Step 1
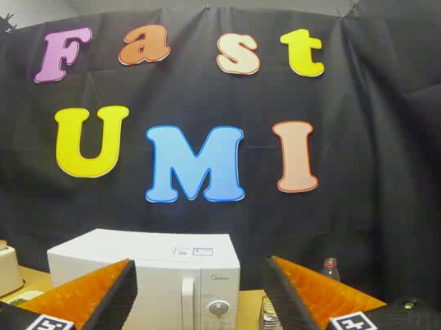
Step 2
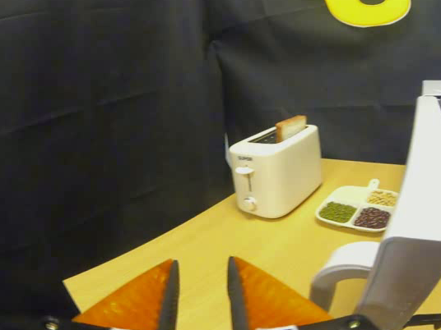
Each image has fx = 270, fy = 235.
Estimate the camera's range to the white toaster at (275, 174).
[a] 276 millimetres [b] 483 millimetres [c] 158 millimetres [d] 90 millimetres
b
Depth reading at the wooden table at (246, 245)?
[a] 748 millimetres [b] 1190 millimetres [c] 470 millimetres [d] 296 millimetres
c
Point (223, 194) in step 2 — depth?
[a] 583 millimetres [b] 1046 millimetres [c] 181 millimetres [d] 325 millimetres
b
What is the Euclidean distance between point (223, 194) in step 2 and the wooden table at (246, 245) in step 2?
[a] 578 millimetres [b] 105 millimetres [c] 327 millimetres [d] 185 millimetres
a
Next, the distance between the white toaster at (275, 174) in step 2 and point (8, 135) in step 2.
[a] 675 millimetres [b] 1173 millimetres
a
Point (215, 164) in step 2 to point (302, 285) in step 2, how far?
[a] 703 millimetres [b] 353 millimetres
a
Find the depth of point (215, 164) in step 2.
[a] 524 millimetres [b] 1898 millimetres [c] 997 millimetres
c
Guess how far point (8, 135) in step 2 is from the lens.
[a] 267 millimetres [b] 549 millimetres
b
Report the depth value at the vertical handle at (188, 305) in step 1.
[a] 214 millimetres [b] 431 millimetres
b
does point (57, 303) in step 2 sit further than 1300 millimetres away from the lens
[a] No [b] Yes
a
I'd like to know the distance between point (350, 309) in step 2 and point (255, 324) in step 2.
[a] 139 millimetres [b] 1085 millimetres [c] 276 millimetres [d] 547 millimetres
c
